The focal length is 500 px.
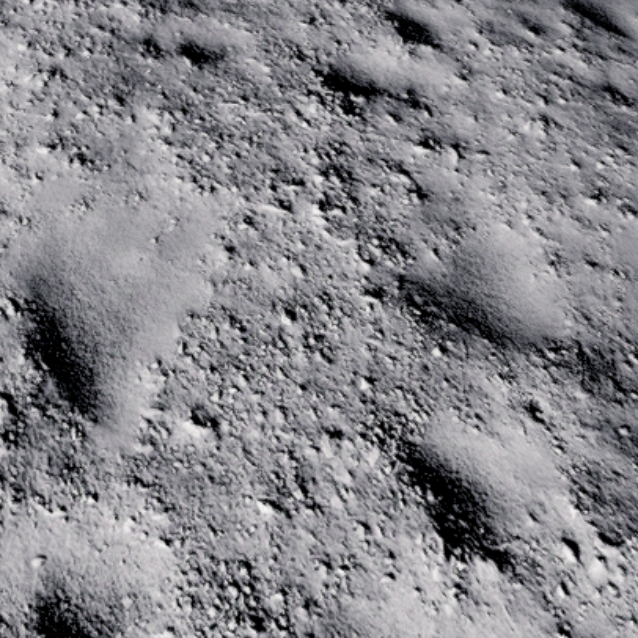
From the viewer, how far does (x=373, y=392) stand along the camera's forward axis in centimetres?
307

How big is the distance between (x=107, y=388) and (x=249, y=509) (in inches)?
41.8

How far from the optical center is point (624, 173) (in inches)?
160

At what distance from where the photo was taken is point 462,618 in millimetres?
2642

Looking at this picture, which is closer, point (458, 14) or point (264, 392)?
point (264, 392)

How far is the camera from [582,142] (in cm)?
416

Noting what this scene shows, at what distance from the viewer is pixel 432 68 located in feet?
14.4

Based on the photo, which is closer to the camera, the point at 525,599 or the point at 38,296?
the point at 525,599

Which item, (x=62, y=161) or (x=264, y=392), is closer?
(x=264, y=392)

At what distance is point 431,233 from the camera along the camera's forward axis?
11.8ft

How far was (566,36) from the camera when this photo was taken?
4814 millimetres

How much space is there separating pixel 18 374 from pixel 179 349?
3.10ft

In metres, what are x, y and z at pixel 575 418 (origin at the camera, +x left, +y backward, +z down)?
(-1.50, -3.12, 0.57)

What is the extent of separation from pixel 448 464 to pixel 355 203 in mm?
1864

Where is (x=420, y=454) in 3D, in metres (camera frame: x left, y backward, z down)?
(-0.56, -2.95, 0.75)

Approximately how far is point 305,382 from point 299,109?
2.33 metres

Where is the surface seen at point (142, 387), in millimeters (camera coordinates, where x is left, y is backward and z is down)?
(1046, -2936, 390)

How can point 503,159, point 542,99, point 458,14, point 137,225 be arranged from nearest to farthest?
1. point 137,225
2. point 503,159
3. point 542,99
4. point 458,14

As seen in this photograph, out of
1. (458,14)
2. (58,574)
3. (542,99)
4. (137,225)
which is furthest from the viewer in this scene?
(458,14)

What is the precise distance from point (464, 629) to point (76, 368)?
2476 mm

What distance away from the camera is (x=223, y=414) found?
293cm

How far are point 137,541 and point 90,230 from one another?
1987mm

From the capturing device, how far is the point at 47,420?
282 cm
